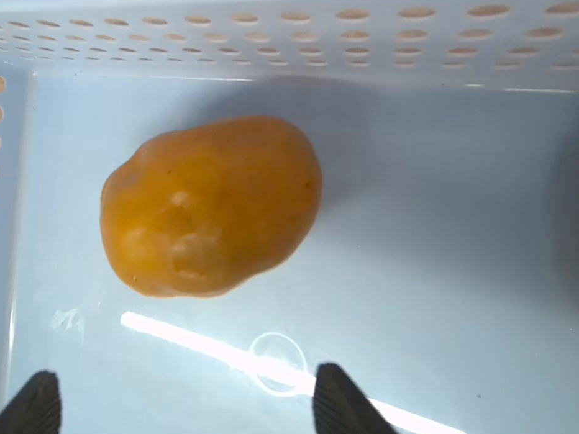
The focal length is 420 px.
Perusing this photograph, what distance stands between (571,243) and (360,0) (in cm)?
11.1

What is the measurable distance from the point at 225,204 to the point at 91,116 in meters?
0.114

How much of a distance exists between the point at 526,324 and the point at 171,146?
0.442 ft

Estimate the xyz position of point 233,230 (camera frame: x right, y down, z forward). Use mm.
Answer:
(-19, 3, 135)

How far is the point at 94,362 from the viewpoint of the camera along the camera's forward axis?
0.211 meters

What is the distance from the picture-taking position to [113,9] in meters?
0.114

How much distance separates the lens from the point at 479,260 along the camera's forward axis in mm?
174

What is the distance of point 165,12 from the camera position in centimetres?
11.3

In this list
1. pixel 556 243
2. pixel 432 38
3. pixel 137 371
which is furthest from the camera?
pixel 137 371

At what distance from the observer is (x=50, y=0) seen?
11.3 cm

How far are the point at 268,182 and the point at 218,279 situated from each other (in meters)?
0.034

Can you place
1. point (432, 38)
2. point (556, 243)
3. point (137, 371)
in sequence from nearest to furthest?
point (432, 38)
point (556, 243)
point (137, 371)

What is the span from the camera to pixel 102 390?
21.2 cm

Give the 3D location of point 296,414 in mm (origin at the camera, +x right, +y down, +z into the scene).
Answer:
(-1, 76, 193)

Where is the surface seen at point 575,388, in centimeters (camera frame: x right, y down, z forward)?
(8.8, 5.0, 17.2)

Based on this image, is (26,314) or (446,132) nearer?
(446,132)

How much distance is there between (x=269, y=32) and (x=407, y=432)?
5.79 inches

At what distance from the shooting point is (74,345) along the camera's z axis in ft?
0.699

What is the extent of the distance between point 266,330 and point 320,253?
40mm

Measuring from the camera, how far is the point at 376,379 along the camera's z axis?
185mm

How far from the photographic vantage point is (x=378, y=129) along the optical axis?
175 mm

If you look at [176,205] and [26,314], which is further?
[26,314]

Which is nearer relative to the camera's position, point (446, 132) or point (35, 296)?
point (446, 132)
